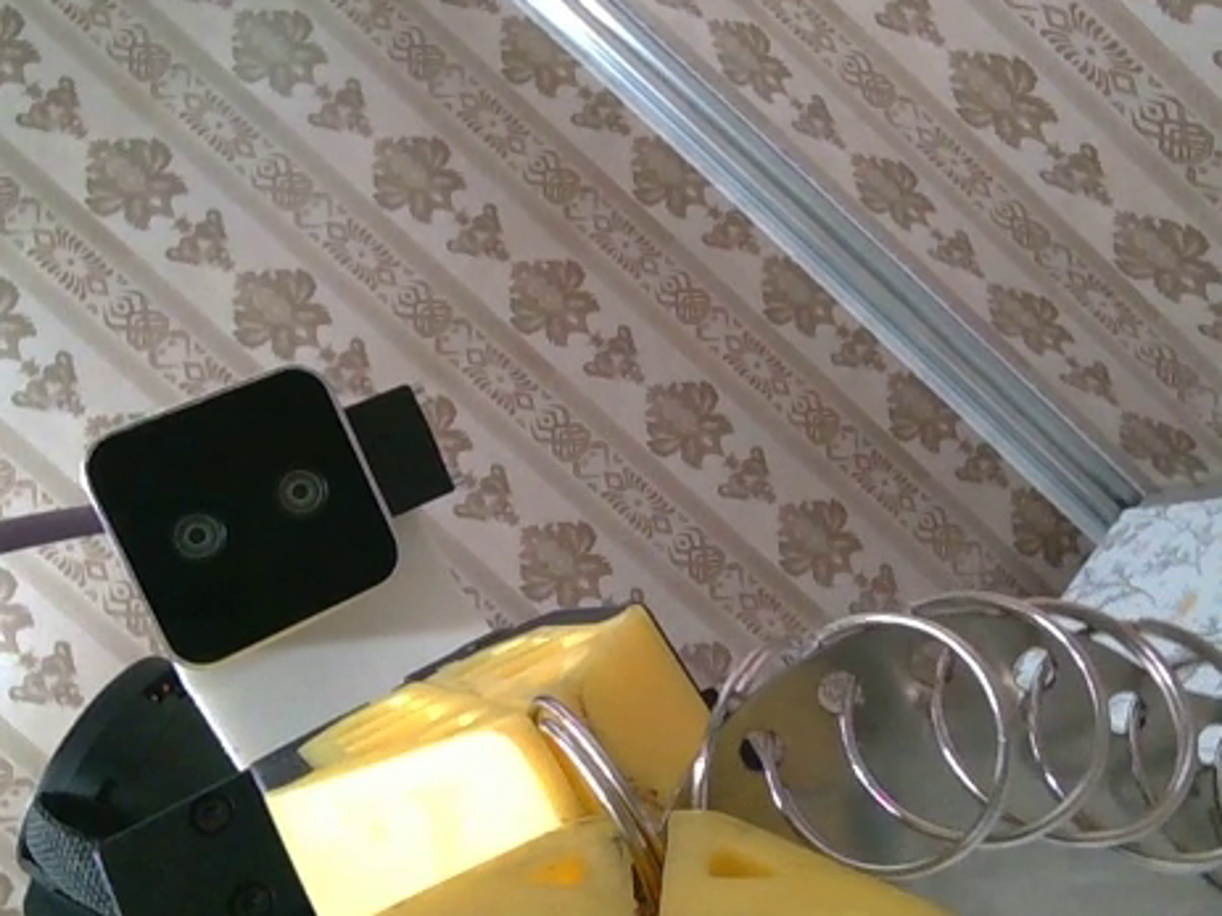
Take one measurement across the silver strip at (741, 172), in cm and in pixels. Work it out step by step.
Real size ≈ 4.9 cm
Edge pixels: (724, 191), (769, 143)
Size in the image = sqrt((769 - 724)^2 + (191 - 143)^2) = 66 px
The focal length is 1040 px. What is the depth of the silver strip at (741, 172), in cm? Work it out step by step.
Depth = focal length * real size / size in the image = 1040 * 4.9 / 66 = 77.2 cm
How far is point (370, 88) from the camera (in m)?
0.764
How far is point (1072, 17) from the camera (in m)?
0.518
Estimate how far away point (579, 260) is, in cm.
78.0
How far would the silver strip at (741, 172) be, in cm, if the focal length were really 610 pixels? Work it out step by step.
Depth = focal length * real size / size in the image = 610 * 4.9 / 66 = 45.3 cm
